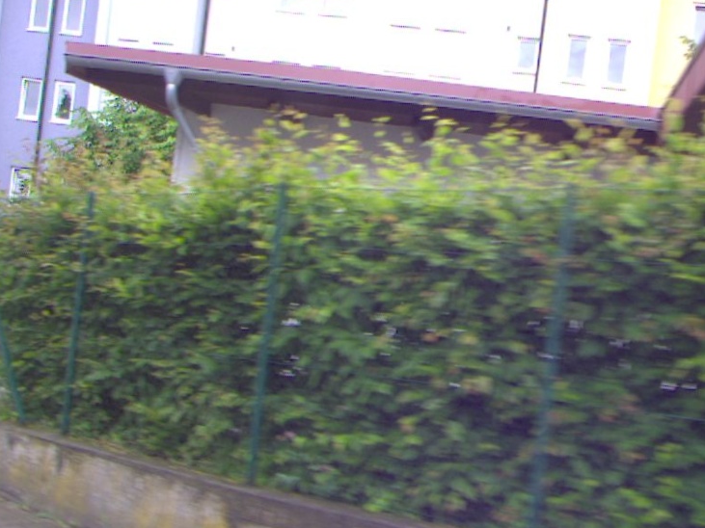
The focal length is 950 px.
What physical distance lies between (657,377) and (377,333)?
1.76 metres

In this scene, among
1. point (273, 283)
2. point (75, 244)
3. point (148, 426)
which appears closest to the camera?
point (273, 283)

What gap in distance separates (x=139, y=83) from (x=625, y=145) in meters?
7.56

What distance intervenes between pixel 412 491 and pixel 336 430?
52 cm

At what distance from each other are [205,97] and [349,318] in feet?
21.4

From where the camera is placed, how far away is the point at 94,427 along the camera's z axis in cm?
684

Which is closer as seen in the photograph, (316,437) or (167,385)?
(316,437)

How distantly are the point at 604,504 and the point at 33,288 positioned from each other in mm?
4783

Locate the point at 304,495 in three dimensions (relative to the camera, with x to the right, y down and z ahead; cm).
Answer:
(-26, 125, 532)

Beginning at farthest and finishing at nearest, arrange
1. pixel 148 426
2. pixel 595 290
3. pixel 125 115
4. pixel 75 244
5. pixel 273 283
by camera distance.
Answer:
pixel 125 115, pixel 75 244, pixel 148 426, pixel 273 283, pixel 595 290

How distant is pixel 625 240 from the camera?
4.27m

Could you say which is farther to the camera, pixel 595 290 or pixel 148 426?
pixel 148 426

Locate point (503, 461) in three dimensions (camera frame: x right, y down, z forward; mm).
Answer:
(751, 939, 4602)

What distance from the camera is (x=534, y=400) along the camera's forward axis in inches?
173

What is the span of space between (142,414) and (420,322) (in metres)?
2.17

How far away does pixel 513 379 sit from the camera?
4.46 meters

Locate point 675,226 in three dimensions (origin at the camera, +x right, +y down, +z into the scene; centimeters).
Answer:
(146, -17, 419)

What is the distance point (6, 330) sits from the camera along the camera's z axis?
738cm

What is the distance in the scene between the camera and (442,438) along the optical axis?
4811 mm

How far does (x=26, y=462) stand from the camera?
6.56 metres

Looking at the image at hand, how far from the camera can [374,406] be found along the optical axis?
4986mm

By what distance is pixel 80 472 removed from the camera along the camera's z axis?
610 cm
